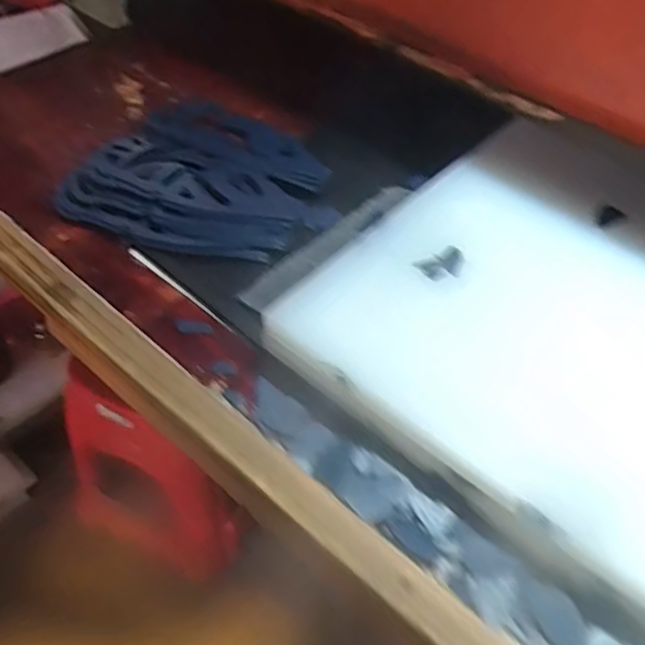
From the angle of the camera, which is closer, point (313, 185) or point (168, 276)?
point (168, 276)

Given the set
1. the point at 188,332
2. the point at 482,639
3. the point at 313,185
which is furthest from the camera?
the point at 313,185

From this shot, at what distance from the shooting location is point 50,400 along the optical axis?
125.4 centimetres

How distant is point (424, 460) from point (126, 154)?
1.470 ft

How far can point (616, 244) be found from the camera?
2.044ft

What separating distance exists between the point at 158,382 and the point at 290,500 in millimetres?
147

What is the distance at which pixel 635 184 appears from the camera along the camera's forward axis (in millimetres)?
644

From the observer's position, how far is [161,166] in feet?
2.282

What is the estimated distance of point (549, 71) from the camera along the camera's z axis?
2.082 feet

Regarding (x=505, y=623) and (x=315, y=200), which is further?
(x=315, y=200)

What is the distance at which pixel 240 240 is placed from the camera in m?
0.630

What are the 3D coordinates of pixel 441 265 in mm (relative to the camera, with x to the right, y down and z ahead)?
(108, -51, 582)

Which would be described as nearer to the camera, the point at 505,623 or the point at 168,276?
the point at 505,623

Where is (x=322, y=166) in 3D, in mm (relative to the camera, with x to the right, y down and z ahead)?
(0, -180, 741)

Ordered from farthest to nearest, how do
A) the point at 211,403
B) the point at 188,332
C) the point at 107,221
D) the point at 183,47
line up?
the point at 183,47 → the point at 107,221 → the point at 188,332 → the point at 211,403

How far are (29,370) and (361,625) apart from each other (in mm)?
805

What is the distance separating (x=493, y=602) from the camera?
0.437 m

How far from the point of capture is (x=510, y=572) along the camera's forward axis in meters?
0.448

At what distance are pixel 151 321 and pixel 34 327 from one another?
30.77 inches

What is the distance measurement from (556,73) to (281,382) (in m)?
0.408

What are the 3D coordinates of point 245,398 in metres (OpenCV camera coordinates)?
(-0.065, 0.064, 0.547)

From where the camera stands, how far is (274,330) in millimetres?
536

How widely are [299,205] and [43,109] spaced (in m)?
0.316
